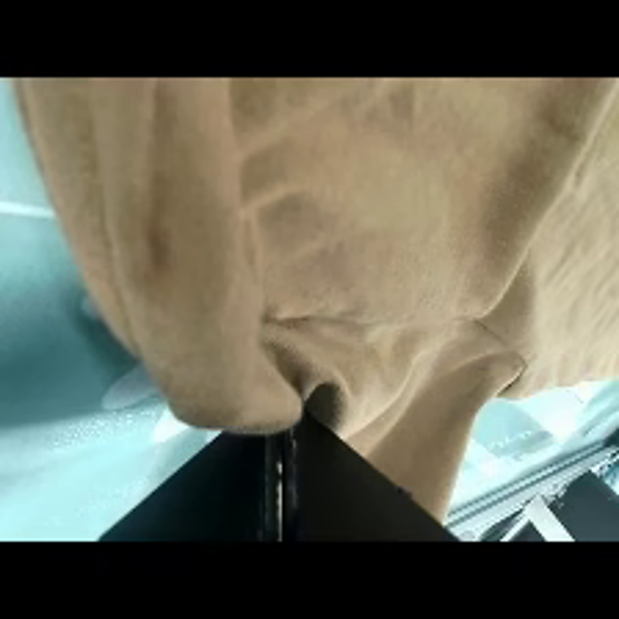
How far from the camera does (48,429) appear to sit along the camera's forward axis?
12.6 centimetres

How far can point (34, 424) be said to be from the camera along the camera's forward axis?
0.12 metres
